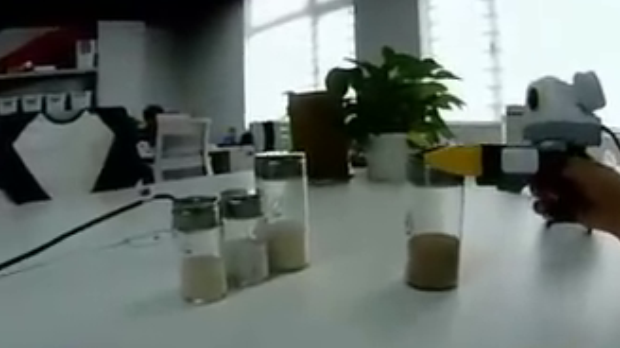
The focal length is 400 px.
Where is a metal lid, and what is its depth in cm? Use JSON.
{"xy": [197, 212], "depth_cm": 32.8}
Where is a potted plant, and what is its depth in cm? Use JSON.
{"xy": [396, 99], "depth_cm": 101.1}
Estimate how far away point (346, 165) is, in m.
1.122
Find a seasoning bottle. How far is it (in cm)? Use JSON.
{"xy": [282, 167], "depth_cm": 40.0}
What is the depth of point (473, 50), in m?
2.435
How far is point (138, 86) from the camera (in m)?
5.015
